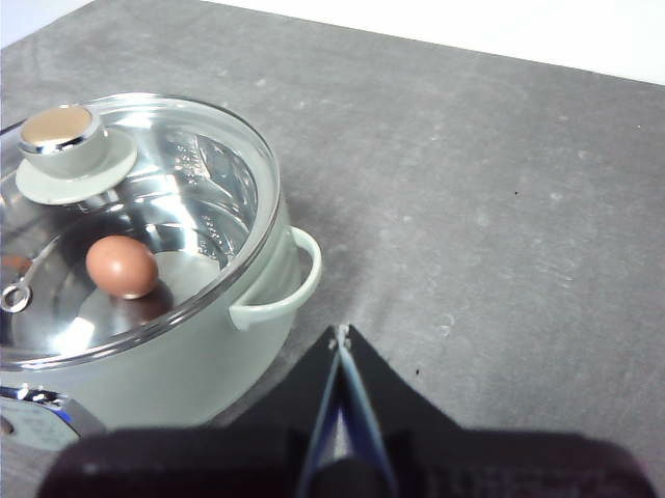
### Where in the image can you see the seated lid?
(126, 222)

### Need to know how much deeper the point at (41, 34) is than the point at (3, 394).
about 53 centimeters

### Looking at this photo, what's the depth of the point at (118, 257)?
about 34 centimeters

